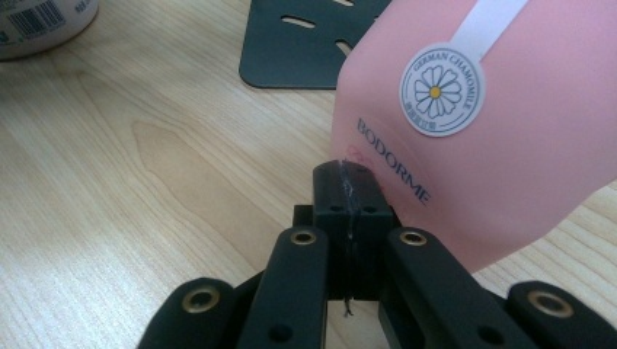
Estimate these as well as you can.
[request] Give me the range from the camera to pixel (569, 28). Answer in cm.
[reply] 7 cm
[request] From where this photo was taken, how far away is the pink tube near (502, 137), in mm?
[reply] 67 mm
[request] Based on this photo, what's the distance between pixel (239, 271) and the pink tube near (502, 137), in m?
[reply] 0.10 m
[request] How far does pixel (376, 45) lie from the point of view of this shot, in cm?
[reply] 8 cm
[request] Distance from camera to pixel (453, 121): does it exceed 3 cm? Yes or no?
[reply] Yes
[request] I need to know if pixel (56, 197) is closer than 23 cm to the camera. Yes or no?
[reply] Yes
